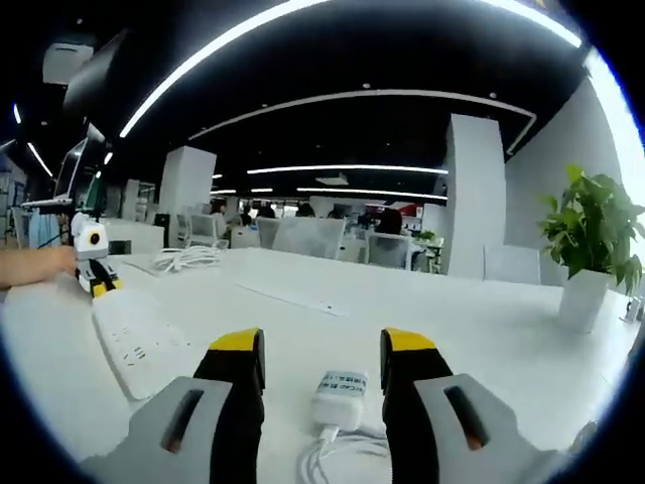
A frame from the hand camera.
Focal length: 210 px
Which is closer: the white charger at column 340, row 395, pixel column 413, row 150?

white charger at column 340, row 395

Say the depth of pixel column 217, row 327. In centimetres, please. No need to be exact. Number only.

26

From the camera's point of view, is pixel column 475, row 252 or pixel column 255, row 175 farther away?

pixel column 255, row 175

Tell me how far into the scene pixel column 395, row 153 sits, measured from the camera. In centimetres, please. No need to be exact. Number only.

400

